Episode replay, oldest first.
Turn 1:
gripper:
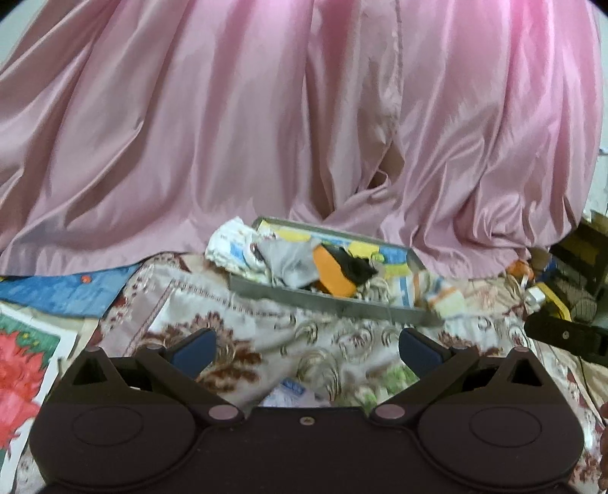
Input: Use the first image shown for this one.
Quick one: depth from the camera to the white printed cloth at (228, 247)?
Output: About 15.9in
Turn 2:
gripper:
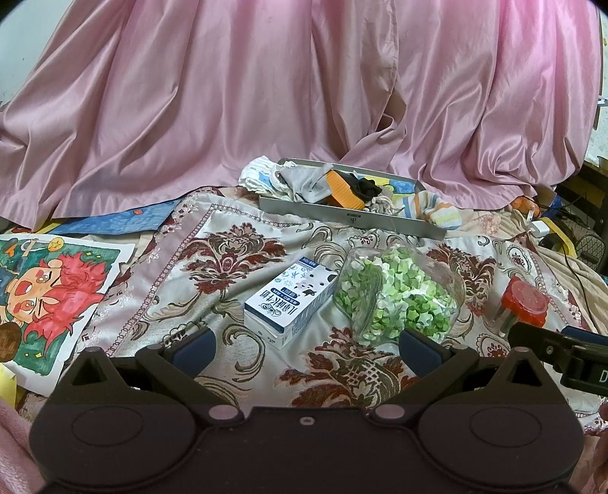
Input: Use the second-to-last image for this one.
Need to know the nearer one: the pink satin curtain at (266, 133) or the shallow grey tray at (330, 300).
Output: The shallow grey tray
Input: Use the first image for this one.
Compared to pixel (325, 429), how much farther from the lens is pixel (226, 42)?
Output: About 14.4in
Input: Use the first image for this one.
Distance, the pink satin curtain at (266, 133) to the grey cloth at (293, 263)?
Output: About 12.3in
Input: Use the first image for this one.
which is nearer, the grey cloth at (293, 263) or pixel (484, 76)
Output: The grey cloth at (293, 263)
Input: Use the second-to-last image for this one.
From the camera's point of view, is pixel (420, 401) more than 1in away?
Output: Yes
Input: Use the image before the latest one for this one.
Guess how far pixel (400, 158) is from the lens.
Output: About 23.1in
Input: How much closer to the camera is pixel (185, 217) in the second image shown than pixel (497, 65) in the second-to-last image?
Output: 2.7in
